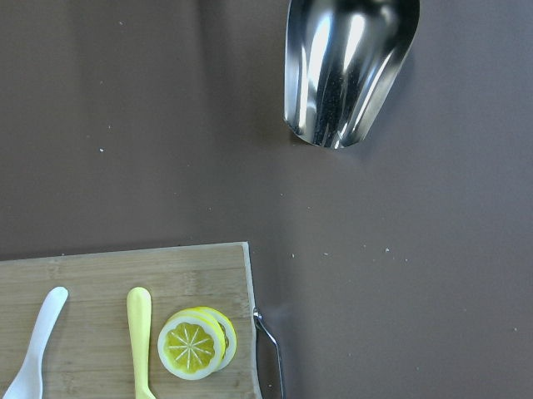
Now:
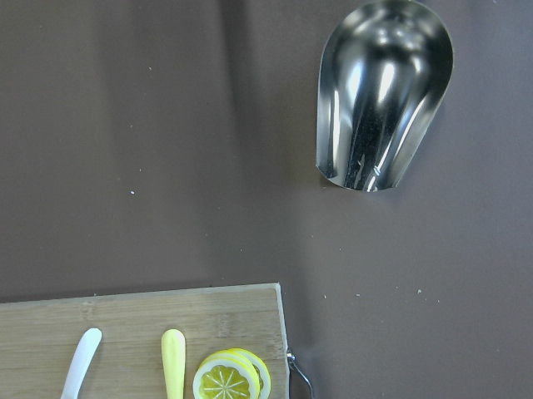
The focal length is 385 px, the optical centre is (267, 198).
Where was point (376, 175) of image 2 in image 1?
[343, 131]
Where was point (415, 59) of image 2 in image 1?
[385, 10]
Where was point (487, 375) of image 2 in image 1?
[453, 334]
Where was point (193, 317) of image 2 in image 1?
[160, 275]
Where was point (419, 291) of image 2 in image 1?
[386, 250]
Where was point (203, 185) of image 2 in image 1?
[172, 143]
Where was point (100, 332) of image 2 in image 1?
[66, 291]
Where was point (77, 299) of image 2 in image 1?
[44, 258]
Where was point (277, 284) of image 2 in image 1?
[245, 242]
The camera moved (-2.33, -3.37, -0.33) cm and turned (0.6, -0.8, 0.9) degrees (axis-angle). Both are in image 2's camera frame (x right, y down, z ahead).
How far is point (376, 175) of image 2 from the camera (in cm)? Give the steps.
Match in image 1: (343, 131)
Lens distortion: small
With the camera's turn undone = (343, 131) rotated by (-0.6, 0.8, -0.9) degrees = (347, 134)
Disparity in y = 134 - 175 = -41 px
Pixels from centre = 134 - 198 = -64 px
Depth = (focal length · move down - pixels from centre · move ahead) / disparity = (385 · (-3.37) - (-64) · (-0.33)) / (-41) = (-1297.45 - 21.12) / (-41) = -1318.57 / (-41) = 32.2 cm
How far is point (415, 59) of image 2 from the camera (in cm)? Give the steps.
Match in image 1: (385, 10)
Lens distortion: small
With the camera's turn undone = (385, 10) rotated by (-0.6, 0.8, -0.9) degrees = (387, 12)
Disparity in y = 12 - 59 = -47 px
Pixels from centre = 12 - 198 = -186 px
Depth = (focal length · move down - pixels from centre · move ahead) / disparity = (385 · (-3.37) - (-186) · (-0.33)) / (-47) = (-1297.45 - 61.38) / (-47) = -1358.83 / (-47) = 28.9 cm
